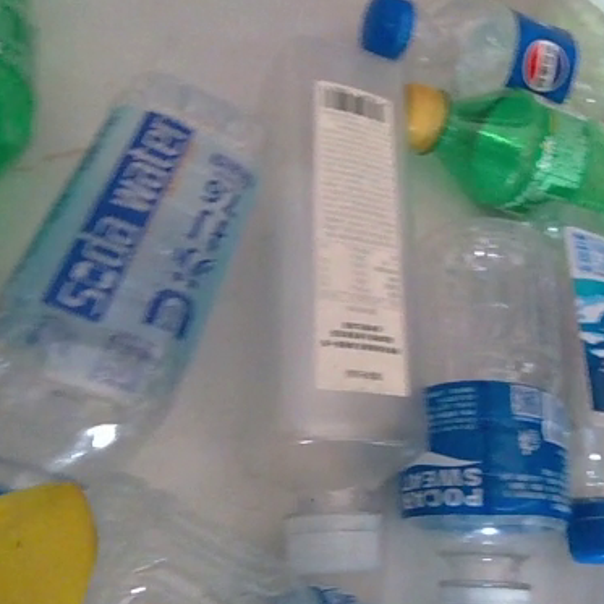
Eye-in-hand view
From the camera's view, to catch the Pocari Sweat bottle seen at (496, 433) before it topples sideways into the white-labelled bottle seen at (353, 287), put the support on its right or left side? -> left
With x growing to the right, is centre_x minus the Pocari Sweat bottle seen at (496, 433)'s x greater than zero? -> no
